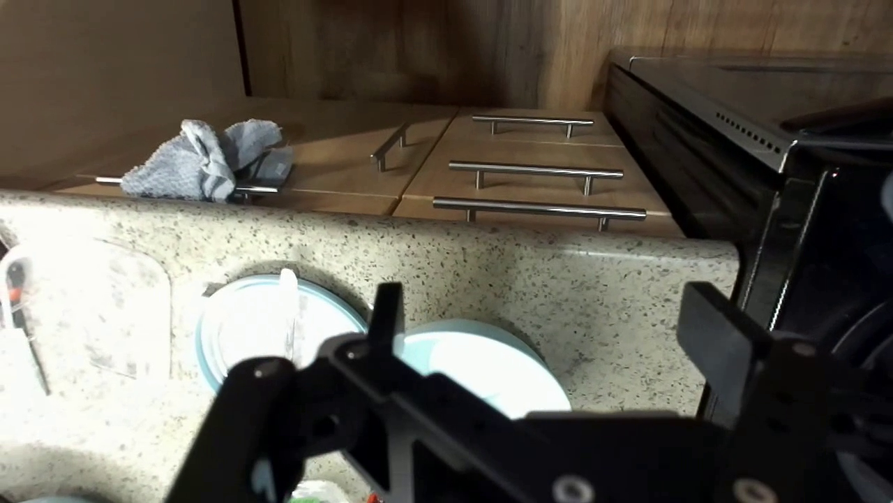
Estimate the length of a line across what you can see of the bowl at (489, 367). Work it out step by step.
True span ≈ 12.8 cm
Opposite edges: (414, 328), (570, 404)
Span in pixels = √((570 - 414)² + (404 - 328)²) = 174 px
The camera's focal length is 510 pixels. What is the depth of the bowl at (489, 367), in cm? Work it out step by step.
Distance from the camera = focal length × true span / span in pixels = 510 × 12.8 / 174 = 37.5 cm
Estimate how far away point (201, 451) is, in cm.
8.5
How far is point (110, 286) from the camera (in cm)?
49.6
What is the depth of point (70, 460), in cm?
61.7
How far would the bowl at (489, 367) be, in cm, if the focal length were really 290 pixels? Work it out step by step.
Distance from the camera = focal length × true span / span in pixels = 290 × 12.8 / 174 = 21.3 cm
